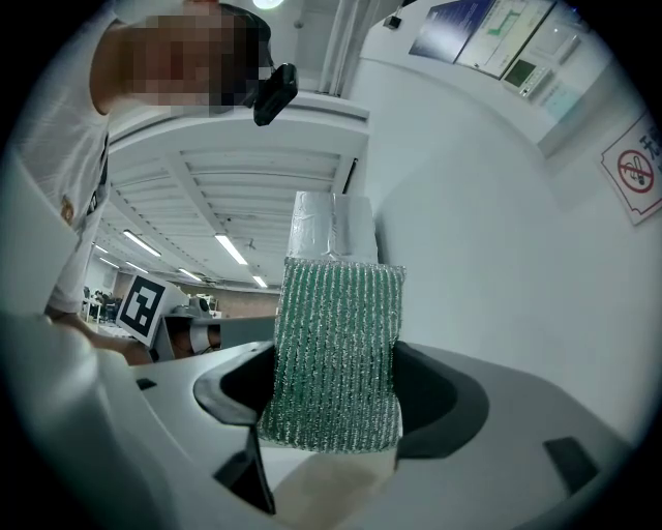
**Question:** quick check: the surface at (214, 297) or the surface at (454, 147) closer to cam? Answer in a sentence.
**Answer:** Of the surface at (214, 297) and the surface at (454, 147), the shallower in depth is the surface at (454, 147).

**Question:** quick check: the surface at (340, 331) or the surface at (370, 261) closer to cam? Answer in a sentence.
**Answer:** Of the surface at (340, 331) and the surface at (370, 261), the shallower in depth is the surface at (340, 331).

**Question:** quick check: the surface at (365, 167) or the surface at (453, 254) closer to cam? Answer in a sentence.
**Answer:** Of the surface at (365, 167) and the surface at (453, 254), the shallower in depth is the surface at (453, 254).

**Question:** dist the surface at (370, 261) to the surface at (453, 254)? Answer in a sentence.
**Answer:** The distance of the surface at (370, 261) from the surface at (453, 254) is about 304 mm.

**Question:** Could you work out the distance between the surface at (298, 314) and the surface at (365, 167)? Answer in a sentence.
**Answer:** Taking depth into account, the surface at (298, 314) and the surface at (365, 167) are 1202 mm apart.

**Question:** Estimate depth: the surface at (298, 314). Answer in a sentence.
**Answer:** The image puts the surface at (298, 314) at a depth of 102 mm.

